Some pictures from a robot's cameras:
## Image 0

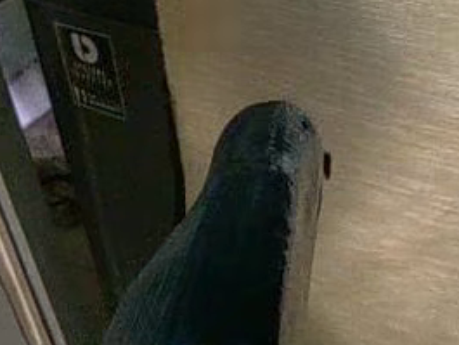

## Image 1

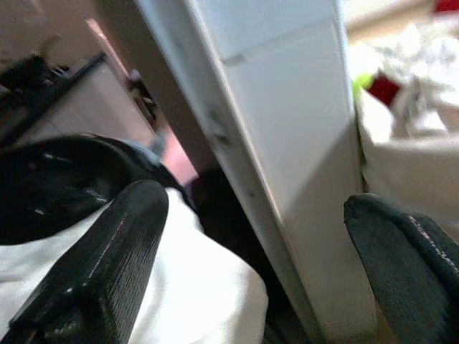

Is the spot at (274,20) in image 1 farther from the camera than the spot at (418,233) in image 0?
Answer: no
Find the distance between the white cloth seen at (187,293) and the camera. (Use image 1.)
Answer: around 18.2 centimetres
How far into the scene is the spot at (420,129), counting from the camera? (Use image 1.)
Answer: around 29.2 centimetres
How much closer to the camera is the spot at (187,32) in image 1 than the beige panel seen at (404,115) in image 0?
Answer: 8.0 centimetres
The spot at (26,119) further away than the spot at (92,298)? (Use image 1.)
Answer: yes
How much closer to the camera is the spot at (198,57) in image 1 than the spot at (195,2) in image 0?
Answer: 9.9 centimetres
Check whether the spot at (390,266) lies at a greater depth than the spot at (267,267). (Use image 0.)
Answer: yes
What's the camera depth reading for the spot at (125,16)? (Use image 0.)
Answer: around 45.0 centimetres
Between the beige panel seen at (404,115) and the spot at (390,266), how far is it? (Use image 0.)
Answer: around 10.6 centimetres
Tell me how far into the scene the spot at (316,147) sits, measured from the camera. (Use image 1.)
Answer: around 40.2 centimetres
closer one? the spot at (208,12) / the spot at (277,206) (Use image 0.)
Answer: the spot at (277,206)
